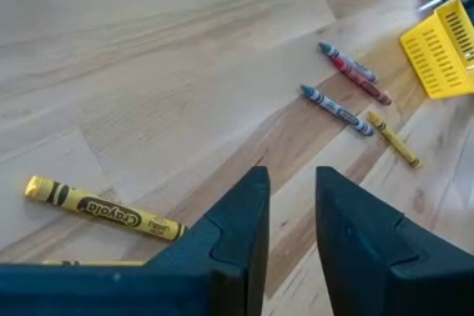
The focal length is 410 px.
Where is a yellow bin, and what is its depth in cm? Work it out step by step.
Location: (443, 45)
Opposite edges: (428, 18), (467, 92)
Size in pixels = sqrt((467 - 428)^2 + (92 - 18)^2) = 84 px
Physical size: about 9.9 cm
Depth = focal length * physical size / size in pixels = 410 * 9.9 / 84 = 48.3 cm
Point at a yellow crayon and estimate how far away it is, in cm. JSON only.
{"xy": [46, 190], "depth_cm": 16.5}
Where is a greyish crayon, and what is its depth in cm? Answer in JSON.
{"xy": [312, 94], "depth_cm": 32.4}
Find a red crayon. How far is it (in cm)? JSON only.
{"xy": [339, 63], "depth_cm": 37.3}
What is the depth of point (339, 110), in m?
0.34
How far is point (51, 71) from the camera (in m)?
0.19
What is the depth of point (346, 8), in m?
0.44
